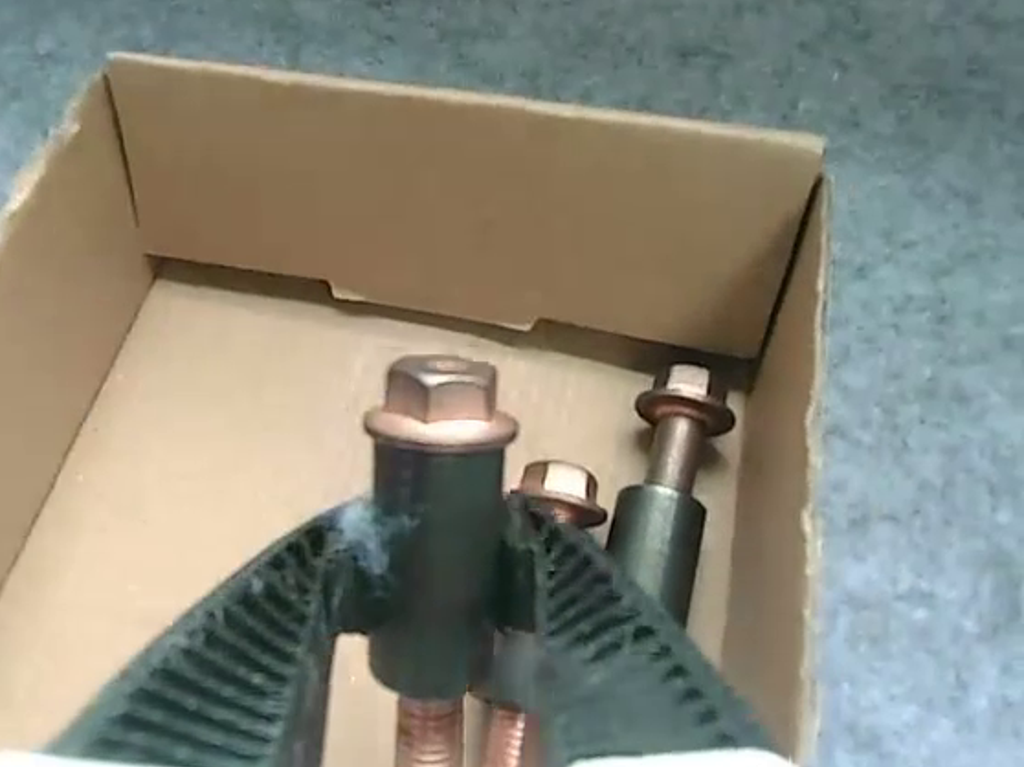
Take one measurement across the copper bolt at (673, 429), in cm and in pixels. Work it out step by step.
Physical size ≈ 2.4 cm
Endpoints: (647, 469), (711, 373)
Size in the image = √((711 − 647)² + (469 − 373)²) = 115 px
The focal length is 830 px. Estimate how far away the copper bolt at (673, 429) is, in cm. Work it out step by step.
Distance = focal length × physical size / size in the image = 830 × 2.4 / 115 = 17.3 cm
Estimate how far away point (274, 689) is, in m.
0.087
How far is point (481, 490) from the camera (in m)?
0.108
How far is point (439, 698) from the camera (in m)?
0.116
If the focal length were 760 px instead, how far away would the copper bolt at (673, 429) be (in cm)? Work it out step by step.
Distance = focal length × physical size / size in the image = 760 × 2.4 / 115 = 15.9 cm
